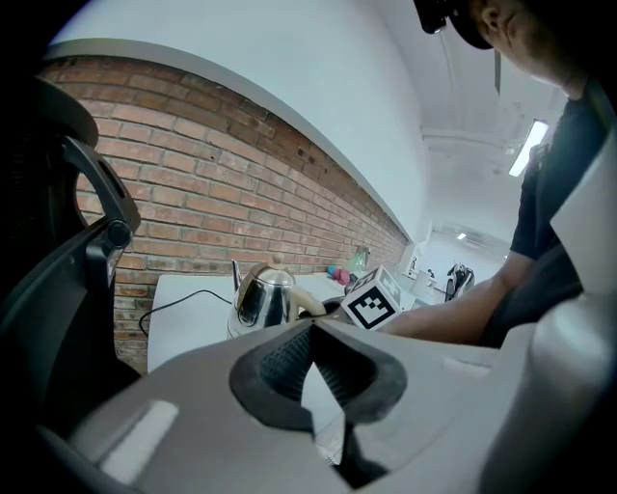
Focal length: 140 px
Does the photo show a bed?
No
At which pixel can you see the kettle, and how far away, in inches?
column 262, row 298, 9.8 in
